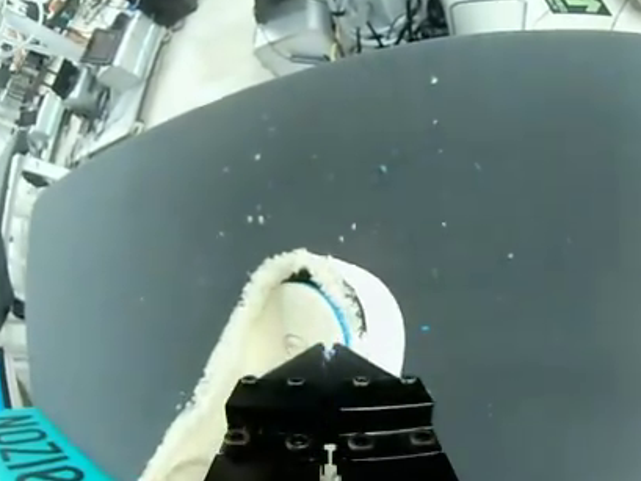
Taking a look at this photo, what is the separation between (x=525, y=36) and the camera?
5.98 inches

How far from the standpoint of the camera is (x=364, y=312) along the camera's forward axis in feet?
0.417

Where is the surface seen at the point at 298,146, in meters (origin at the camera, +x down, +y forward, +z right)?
(-0.060, 0.206, -0.014)

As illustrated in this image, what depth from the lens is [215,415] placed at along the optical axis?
119mm

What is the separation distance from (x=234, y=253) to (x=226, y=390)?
0.106 metres

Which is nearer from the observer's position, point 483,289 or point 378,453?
point 378,453

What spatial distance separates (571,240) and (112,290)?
364 mm

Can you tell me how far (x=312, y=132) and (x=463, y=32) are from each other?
808 mm

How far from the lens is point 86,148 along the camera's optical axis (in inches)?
66.25

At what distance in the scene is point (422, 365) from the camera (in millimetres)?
158

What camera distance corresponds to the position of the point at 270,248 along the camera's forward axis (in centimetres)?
20.4

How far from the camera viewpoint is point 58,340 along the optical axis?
33.1cm

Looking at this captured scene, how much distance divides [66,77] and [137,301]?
220.0 cm

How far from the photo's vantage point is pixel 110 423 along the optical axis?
0.263m

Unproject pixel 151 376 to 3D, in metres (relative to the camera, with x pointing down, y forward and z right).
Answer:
(0.117, 0.239, -0.144)

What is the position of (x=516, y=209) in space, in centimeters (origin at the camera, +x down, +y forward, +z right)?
(-1.5, 14.8, 10.0)

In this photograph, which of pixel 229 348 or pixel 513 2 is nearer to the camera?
pixel 229 348

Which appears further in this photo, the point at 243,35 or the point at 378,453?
the point at 243,35

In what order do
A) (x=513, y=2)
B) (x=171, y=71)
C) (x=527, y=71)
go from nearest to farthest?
1. (x=527, y=71)
2. (x=513, y=2)
3. (x=171, y=71)

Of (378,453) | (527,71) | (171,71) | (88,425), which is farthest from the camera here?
(171,71)

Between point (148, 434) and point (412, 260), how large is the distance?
0.274 m

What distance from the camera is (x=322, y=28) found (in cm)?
77.7

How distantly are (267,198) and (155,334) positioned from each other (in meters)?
0.148
